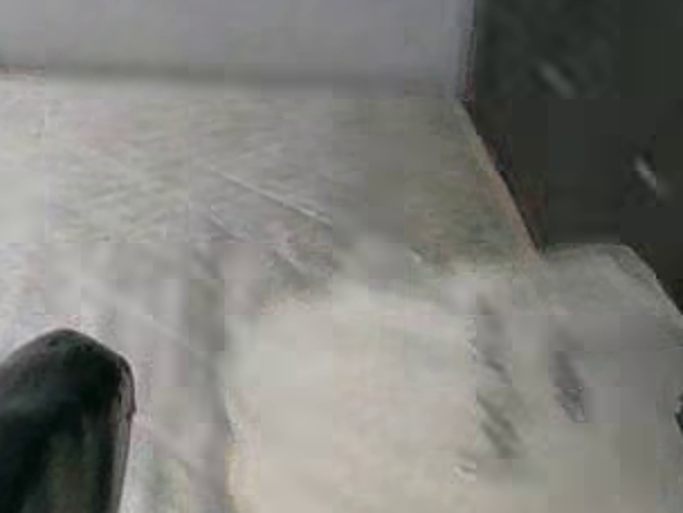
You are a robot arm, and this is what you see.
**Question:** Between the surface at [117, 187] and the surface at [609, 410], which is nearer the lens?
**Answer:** the surface at [609, 410]

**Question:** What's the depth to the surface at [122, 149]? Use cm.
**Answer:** approx. 114 cm

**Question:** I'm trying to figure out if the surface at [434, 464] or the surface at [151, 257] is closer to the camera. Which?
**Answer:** the surface at [434, 464]

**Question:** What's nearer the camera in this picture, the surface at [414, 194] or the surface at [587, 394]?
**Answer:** the surface at [587, 394]

